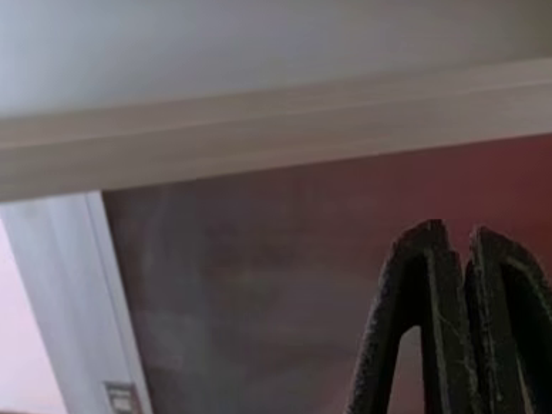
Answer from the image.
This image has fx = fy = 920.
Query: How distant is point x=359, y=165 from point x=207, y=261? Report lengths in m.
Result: Around 0.133 metres, point to point.
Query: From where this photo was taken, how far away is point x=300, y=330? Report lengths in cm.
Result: Estimated at 63.8 centimetres.
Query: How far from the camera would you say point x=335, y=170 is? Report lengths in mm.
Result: I'd say 531 millimetres.
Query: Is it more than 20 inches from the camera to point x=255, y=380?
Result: Yes.
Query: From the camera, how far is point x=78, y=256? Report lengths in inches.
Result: Approximately 24.6 inches.
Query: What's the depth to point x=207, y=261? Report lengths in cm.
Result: It's about 60.4 centimetres away.
